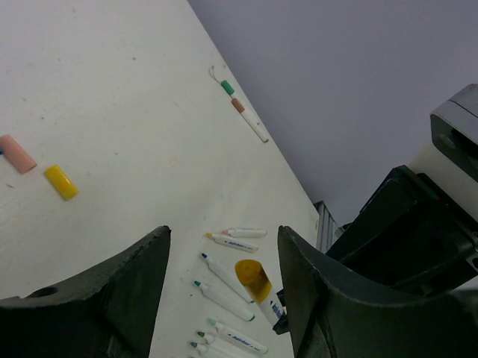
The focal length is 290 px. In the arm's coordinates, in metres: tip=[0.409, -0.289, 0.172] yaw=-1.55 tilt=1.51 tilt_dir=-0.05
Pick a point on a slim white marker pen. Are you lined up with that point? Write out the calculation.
Slim white marker pen: at (234, 307)
Going straight down, the gripper lands at: (76, 289)
Error right in the image ≈ 0.202 m
Error up in the image ≈ 0.023 m (measured in the arm's xy plane; from this camera angle, the point appears below the landing spot)
Image right, in the arm's axes = (cos(yaw), sin(yaw)) = (cos(-1.55), sin(-1.55)) = (0.021, -1.000)
Image up, in the arm's axes = (-sin(yaw), cos(yaw)) = (1.000, 0.021)
Move = error right * image right + error up * image up = 0.202 * (0.021, -1.000) + 0.023 * (1.000, 0.021) = (0.027, -0.202) m
Goal = tip + move = (0.409, -0.289) + (0.027, -0.202) = (0.436, -0.491) m
Length of the move = sqrt(0.027^2 + (-0.202)^2) = 0.204 m
Lined up (within 0.02 m)? 0.204 >= 0.02, so no
